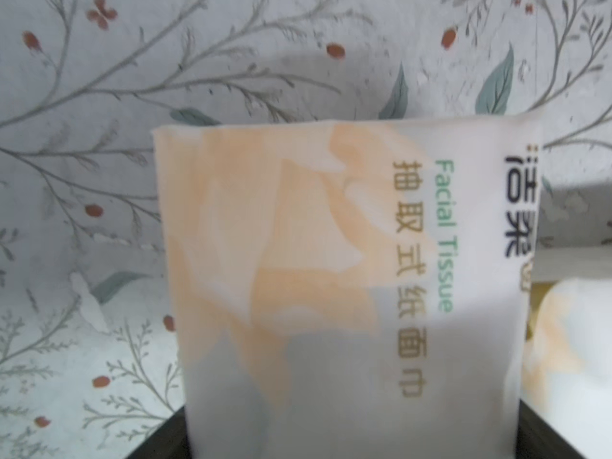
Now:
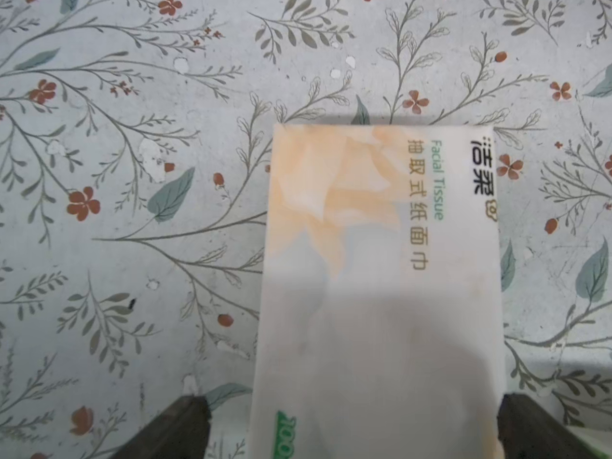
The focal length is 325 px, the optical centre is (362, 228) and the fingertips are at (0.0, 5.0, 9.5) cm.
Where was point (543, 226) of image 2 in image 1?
[440, 40]
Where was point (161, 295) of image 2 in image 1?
[12, 196]
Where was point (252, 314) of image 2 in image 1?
[122, 199]
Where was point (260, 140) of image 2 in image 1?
out of view
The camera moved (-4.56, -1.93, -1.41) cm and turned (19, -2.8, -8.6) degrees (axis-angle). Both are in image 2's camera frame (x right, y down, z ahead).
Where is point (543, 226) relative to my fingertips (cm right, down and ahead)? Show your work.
In image 1: (440, 40)
Lens distortion: small
Corrected for the turn = (440, 40) rotated by (-19, 2.8, 8.6) degrees = (464, 176)
Disparity in x = 464 − 543 = -79 px
Pixels from centre = 464 − 362 = 102 px
Depth = (focal length × move right − pixels from centre × move ahead) / disparity = (325 × (-4.56) − 102 × (-1.41)) / (-79) = (-1482 − (-143.82)) / (-79) = -1338.18 / (-79) = 16.9 cm
Right of the camera = (x − centre x) × depth / focal length = (543 − 362) × 16.9 / 325 = 9.4 cm
Down from the camera = (y − centre y) × depth / focal length = (226 − 228) × 16.9 / 325 = -0.1 cm
From the fingertips = (right, down, depth) − fingertips = (9.4, -0.1, 16.9) − (0.0, 5.0, 9.5) = (9.4, -5.1, 7.4) cm
Between the fingers? no
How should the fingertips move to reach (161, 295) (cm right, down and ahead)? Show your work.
In image 1: (12, 196)
Lens distortion: small
Corrected for the turn = (12, 196) rotated by (-19, 2.8, 8.6) degrees = (46, 255)
Disparity in x = 46 − 161 = -115 px
Pixels from centre = 46 − 362 = -316 px
Depth = (focal length × move right − pixels from centre × move ahead) / disparity = (325 × (-4.56) − (-316) × (-1.41)) / (-115) = (-1482 − 445.56) / (-115) = -1927.56 / (-115) = 16.8 cm
Right of the camera ≈ -10.4 cm
Down from the camera ≈ 3.2 cm
From the fingertips = (right, down, depth) − fingertips = (-10.4, 3.2, 16.8) − (0.0, 5.0, 9.5) = (-10.4, -1.8, 7.3) cm
Between the fingers? no
